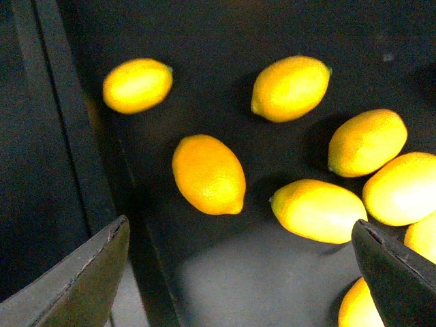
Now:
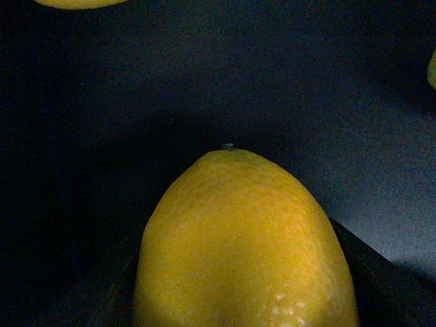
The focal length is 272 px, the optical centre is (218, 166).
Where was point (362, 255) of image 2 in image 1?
on the gripper
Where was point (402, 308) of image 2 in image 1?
on the gripper
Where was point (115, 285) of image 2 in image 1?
on the gripper
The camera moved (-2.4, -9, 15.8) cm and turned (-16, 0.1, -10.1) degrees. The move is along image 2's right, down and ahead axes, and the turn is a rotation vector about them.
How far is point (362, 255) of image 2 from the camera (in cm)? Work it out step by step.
Match in image 1: it moves with the camera, so can't triangulate
Depth by eye ≈ 7.6 cm
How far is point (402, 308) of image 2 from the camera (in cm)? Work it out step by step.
Match in image 1: it moves with the camera, so can't triangulate
Depth by eye ≈ 6.2 cm
